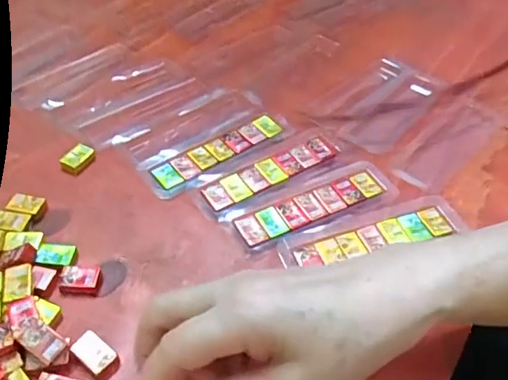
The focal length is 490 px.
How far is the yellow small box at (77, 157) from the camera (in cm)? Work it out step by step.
Endpoints: (64, 171), (90, 147)
Physical size ≈ 3.0 cm
Size in the image = √((90 − 64)² + (171 − 147)²) = 35 px
Depth = focal length × physical size / size in the image = 490 × 3.0 / 35 = 42.0 cm
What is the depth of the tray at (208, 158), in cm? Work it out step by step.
Endpoints: (155, 183), (277, 121)
Physical size ≈ 11.6 cm
Size in the image = √((277 − 155)² + (183 − 121)²) = 137 px
Depth = focal length × physical size / size in the image = 490 × 11.6 / 137 = 41.5 cm
